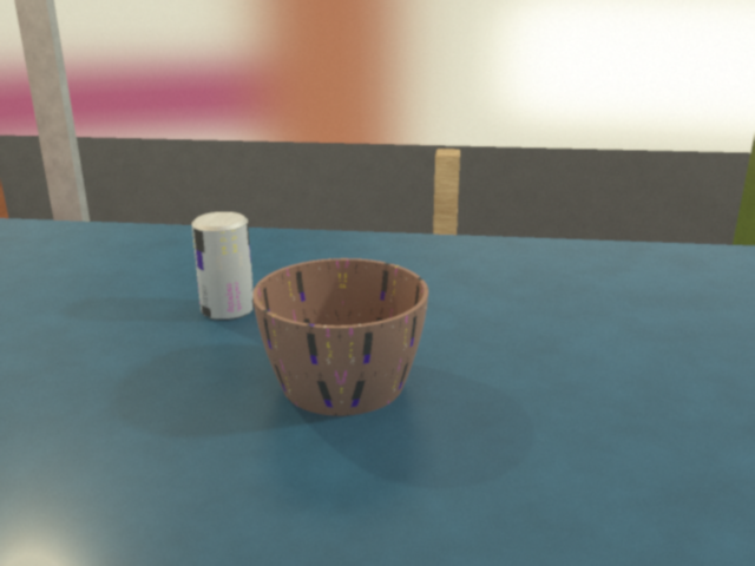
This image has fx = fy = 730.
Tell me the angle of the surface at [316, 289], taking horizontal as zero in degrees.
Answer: 81 deg
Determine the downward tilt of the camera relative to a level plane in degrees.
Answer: 23 deg
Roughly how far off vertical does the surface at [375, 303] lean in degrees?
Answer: 12 deg
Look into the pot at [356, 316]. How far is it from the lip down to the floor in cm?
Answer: 10.2 cm
